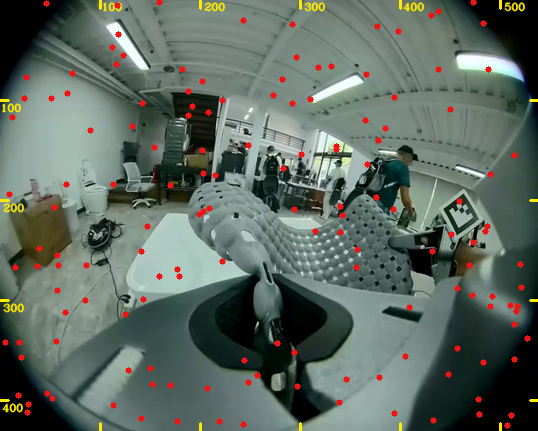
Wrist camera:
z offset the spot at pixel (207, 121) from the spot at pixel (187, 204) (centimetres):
52
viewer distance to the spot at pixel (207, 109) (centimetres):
266
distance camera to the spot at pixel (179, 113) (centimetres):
254
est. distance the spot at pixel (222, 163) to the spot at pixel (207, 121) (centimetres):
155
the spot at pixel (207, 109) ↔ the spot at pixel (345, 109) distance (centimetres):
339
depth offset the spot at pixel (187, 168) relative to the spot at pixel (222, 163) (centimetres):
-82
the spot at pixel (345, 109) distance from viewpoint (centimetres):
194
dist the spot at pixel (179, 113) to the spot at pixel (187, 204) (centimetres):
264
